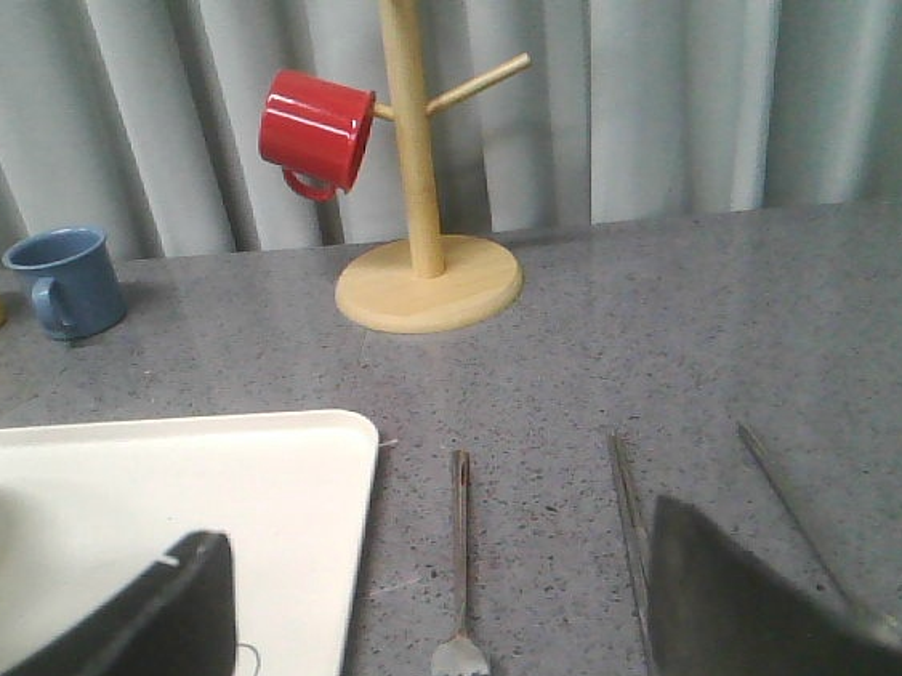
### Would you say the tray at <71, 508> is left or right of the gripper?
The tray at <71, 508>? left.

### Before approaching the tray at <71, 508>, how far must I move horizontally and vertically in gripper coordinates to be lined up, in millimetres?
It's 206 millimetres to the left and 159 millimetres down.

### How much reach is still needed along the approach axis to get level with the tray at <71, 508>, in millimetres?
Looks like 288 millimetres.

